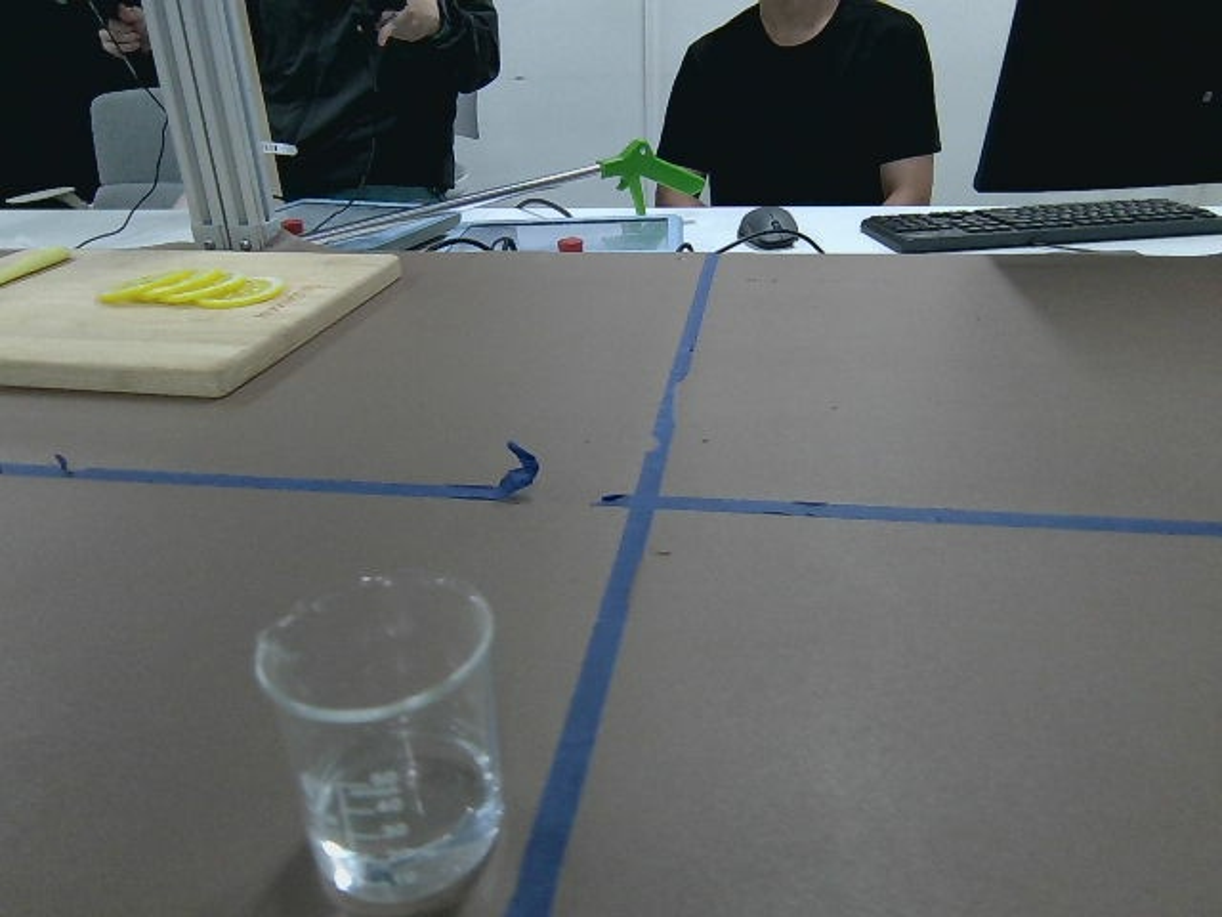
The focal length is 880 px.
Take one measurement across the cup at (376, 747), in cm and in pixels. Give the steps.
Physical size ≈ 4.4 cm
Edges: (297, 773), (494, 711)
Apparent size = √((494 − 297)² + (773 − 711)²) = 207 px
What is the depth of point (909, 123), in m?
1.516
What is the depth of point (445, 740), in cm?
19.2
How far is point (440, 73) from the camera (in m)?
1.692
